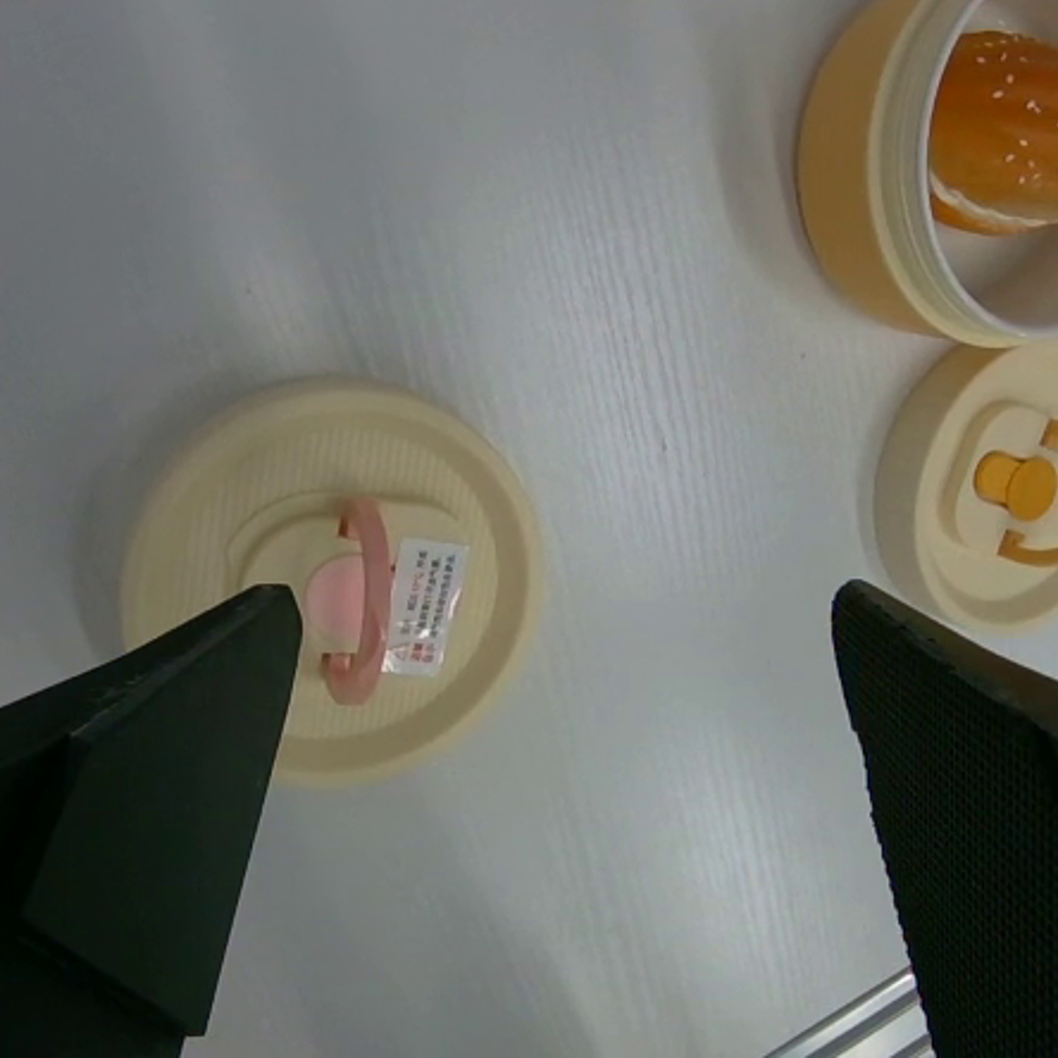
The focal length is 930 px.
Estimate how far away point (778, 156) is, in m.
0.29
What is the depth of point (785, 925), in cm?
36.8
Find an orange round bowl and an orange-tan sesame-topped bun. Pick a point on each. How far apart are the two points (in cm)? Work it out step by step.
Orange round bowl: at (844, 163), depth: about 27.0 cm
Orange-tan sesame-topped bun: at (1025, 122), depth: about 25.6 cm
Difference across the image: about 4.6 cm
Depth difference = 27.0 - 25.6 = 1.4 cm
Total distance = sqrt(difference across the image^2 + depth difference^2) = sqrt(4.6^2 + 1.4^2) = 4.8 cm
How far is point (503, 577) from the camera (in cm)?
27.5
